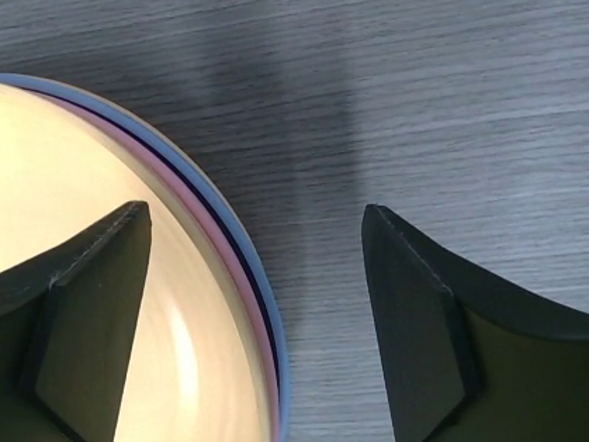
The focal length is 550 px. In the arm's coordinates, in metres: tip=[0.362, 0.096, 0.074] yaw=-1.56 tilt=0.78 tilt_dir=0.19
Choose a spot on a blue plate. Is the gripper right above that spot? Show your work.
Blue plate: at (231, 230)
Where the gripper would land: (281, 184)
Offset right in the image: about -0.008 m
Offset up in the image: about -0.006 m
Image right, in the arm's axes = (cos(yaw), sin(yaw)) = (cos(-1.56), sin(-1.56)) = (0.011, -1.000)
Image up, in the arm's axes = (-sin(yaw), cos(yaw)) = (1.000, 0.011)
Move = offset right * image right + offset up * image up = -0.008 * (0.011, -1.000) + (-0.006) * (1.000, 0.011) = (-0.006, 0.008) m
Goal = tip + move = (0.362, 0.096) + (-0.006, 0.008) = (0.356, 0.104) m
Distance to move = sqrt((-0.006)^2 + 0.008^2) = 0.010 m
Lined up (within 0.02 m)? 0.010 < 0.02, so yes
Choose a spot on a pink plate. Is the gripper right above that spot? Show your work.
Pink plate: at (191, 201)
Where the gripper would land: (281, 184)
Offset right in the image: about -0.018 m
Offset up in the image: about 0.003 m
Image right, in the arm's axes = (cos(yaw), sin(yaw)) = (cos(-1.56), sin(-1.56)) = (0.011, -1.000)
Image up, in the arm's axes = (-sin(yaw), cos(yaw)) = (1.000, 0.011)
Move = offset right * image right + offset up * image up = -0.018 * (0.011, -1.000) + 0.003 * (1.000, 0.011) = (0.003, 0.018) m
Goal = tip + move = (0.362, 0.096) + (0.003, 0.018) = (0.365, 0.114) m
Distance to move = sqrt(0.003^2 + 0.018^2) = 0.018 m
Lined up (within 0.02 m)? 0.018 < 0.02, so yes
